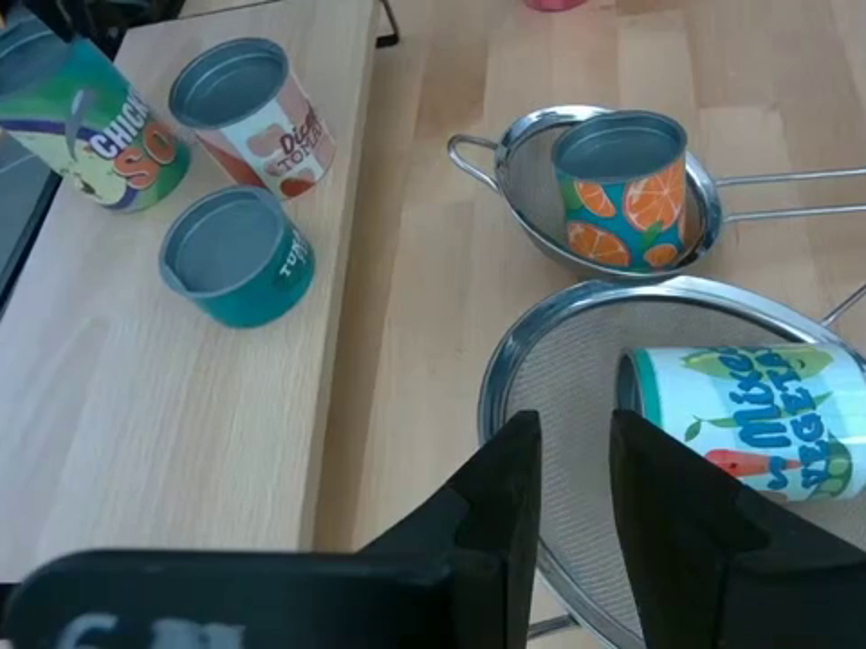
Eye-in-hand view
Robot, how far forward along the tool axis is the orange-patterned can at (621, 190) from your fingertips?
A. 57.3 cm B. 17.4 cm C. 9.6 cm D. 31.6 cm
B
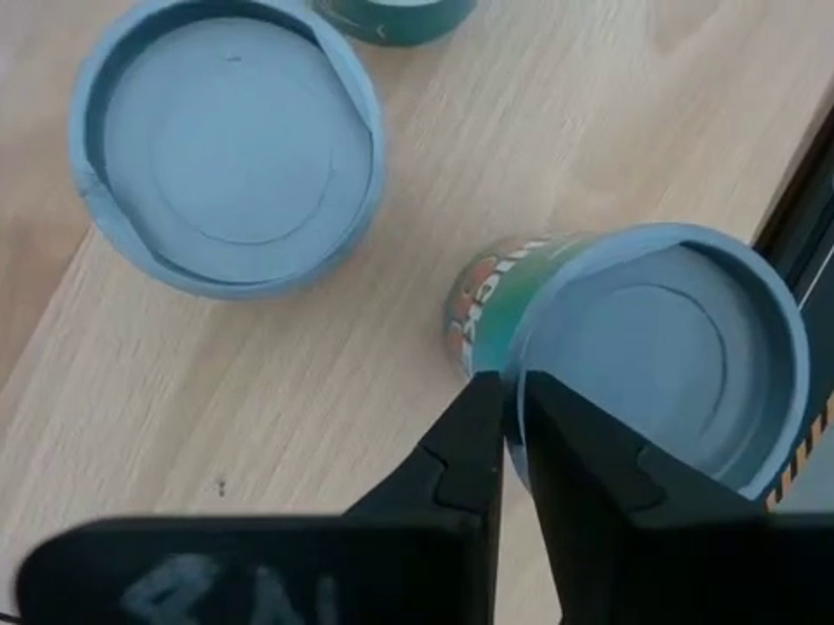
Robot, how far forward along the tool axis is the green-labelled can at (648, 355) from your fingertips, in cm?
1.3 cm.
